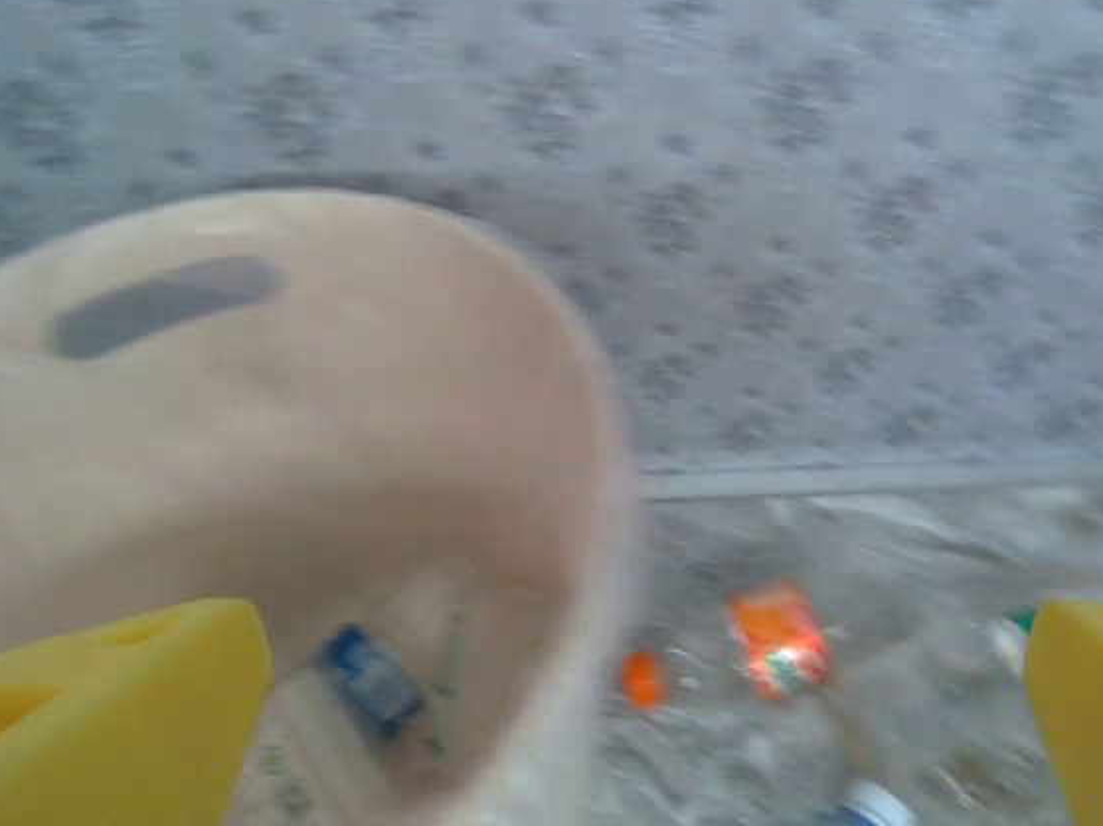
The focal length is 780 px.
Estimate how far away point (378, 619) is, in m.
0.44
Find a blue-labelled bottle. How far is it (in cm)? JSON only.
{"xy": [370, 672], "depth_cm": 41.6}
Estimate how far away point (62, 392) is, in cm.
30.2
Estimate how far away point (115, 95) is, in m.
0.34
